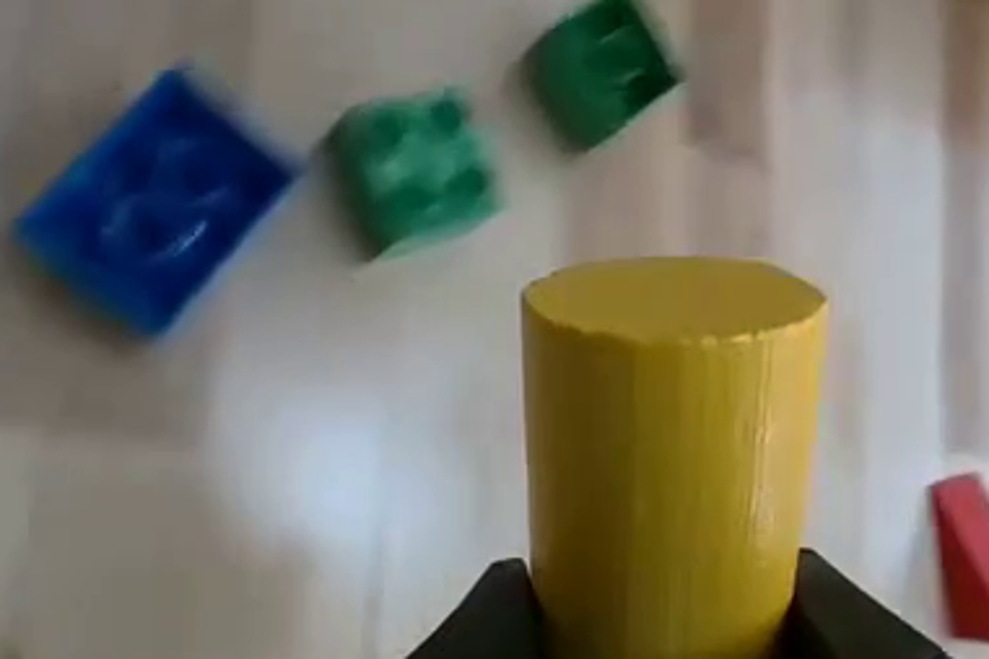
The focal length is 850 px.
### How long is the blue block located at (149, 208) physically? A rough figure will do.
It measures roughly 5 cm.

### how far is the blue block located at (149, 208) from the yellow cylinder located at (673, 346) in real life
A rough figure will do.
It comes to 14 cm.

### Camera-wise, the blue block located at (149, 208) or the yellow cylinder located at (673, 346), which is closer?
The yellow cylinder, by the look of it.

